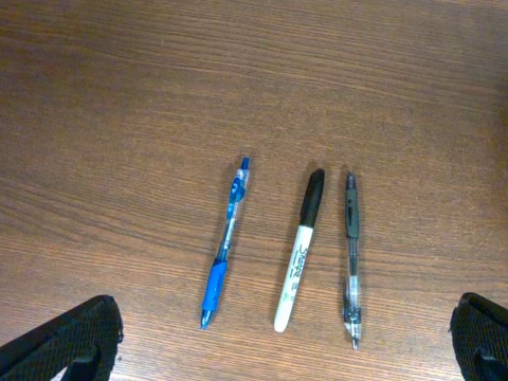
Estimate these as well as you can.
Is the x-value of the white marker at (315, 185) larger than that of the blue pen at (214, 285) in the image?
a. yes
b. no
Answer: a. yes
Would shifting the blue pen at (214, 285) to the left, in the camera's view, reduce its clearance from the white marker at (315, 185)?
a. no
b. yes
Answer: a. no
